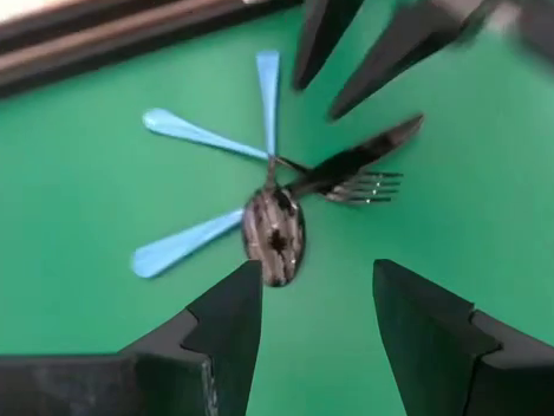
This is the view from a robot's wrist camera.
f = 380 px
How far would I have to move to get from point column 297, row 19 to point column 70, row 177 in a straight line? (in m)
0.230 m
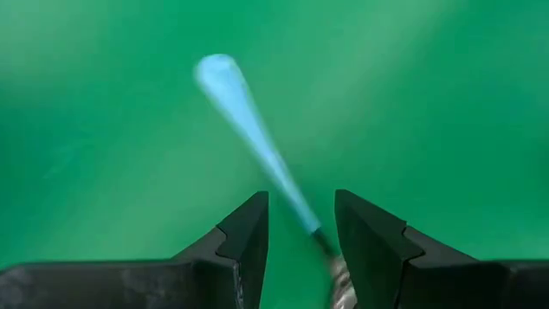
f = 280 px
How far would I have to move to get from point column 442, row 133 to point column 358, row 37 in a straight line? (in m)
0.075 m
